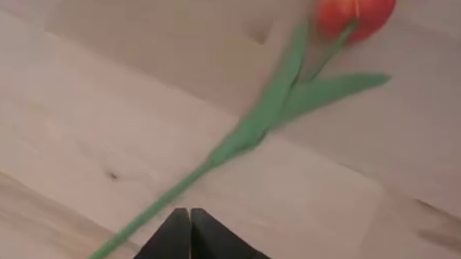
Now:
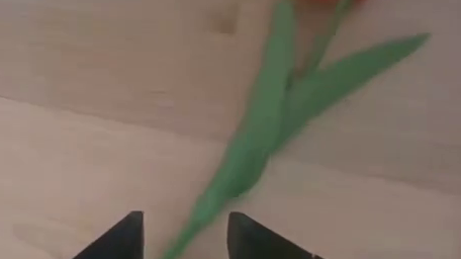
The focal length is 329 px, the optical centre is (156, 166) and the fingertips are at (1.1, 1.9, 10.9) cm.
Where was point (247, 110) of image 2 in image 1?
[259, 97]
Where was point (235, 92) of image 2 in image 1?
[254, 83]
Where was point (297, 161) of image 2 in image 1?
[286, 139]
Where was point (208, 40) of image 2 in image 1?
[245, 43]
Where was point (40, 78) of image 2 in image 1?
[118, 41]
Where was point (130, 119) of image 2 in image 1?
[177, 85]
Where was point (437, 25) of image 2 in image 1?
[397, 72]
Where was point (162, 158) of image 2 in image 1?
[194, 116]
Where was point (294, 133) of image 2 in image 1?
[288, 120]
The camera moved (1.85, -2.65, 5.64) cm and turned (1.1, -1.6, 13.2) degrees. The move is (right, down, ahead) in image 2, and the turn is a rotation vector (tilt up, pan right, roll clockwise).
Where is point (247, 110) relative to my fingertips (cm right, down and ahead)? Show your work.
In image 1: (259, 97)
Lens distortion: small
With the camera's turn undone = (259, 97) rotated by (-1.1, 1.6, -13.2) degrees = (251, 80)
Shift in y = 80 - 110 = -30 px
Pixels from centre = 80 - 166 = -86 px
Depth = (focal length * move down - pixels from centre * move ahead) / shift = (329 * (-2.65) - (-86) * 5.64) / (-30) = (-871.85 - (-485.04)) / (-30) = -386.81 / (-30) = 12.9 cm
Right of the camera = (x - centre x) * depth / focal length = (247 - 156) * 12.9 / 329 = 3.6 cm
Down from the camera = (y - centre y) * depth / focal length = (110 - 166) * 12.9 / 329 = -2.2 cm
Offset = (right, down, depth) - fingertips = (3.6, -2.2, 12.9) - (1.1, 1.9, 10.9) = (2.5, -4.1, 2.0) cm
Is that point where the fingertips would close? no
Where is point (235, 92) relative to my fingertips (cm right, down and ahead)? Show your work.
In image 1: (254, 83)
Lens distortion: small
With the camera's turn undone = (254, 83) rotated by (-1.1, 1.6, -13.2) degrees = (242, 68)
Shift in y = 68 - 92 = -24 px
Pixels from centre = 68 - 166 = -98 px
Depth = (focal length * move down - pixels from centre * move ahead) / shift = (329 * (-2.65) - (-98) * 5.64) / (-24) = (-871.85 - (-552.72)) / (-24) = -319.13 / (-24) = 13.3 cm
Right of the camera = (x - centre x) * depth / focal length = (235 - 156) * 13.3 / 329 = 3.2 cm
Down from the camera = (y - centre y) * depth / focal length = (92 - 166) * 13.3 / 329 = -3.0 cm
Offset = (right, down, depth) - fingertips = (3.2, -3.0, 13.3) - (1.1, 1.9, 10.9) = (2.1, -4.9, 2.4) cm
Is that point where the fingertips would close? no
